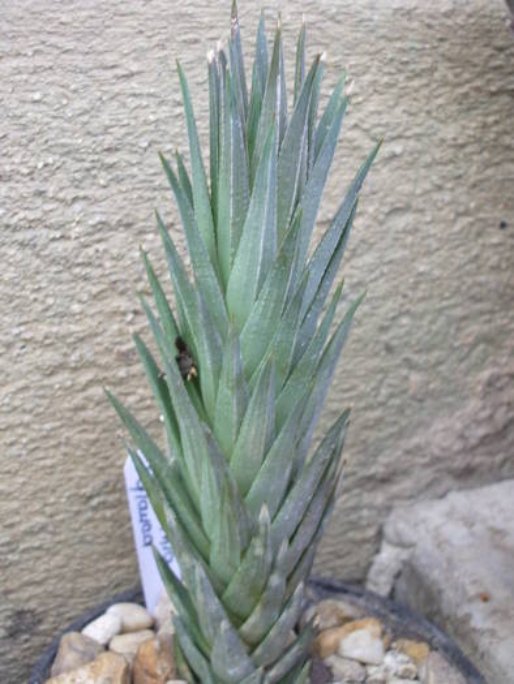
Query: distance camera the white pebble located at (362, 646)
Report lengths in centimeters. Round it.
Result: 48
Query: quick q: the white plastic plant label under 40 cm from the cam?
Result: No.
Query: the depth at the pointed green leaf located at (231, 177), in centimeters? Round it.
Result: 40
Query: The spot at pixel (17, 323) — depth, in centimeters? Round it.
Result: 48
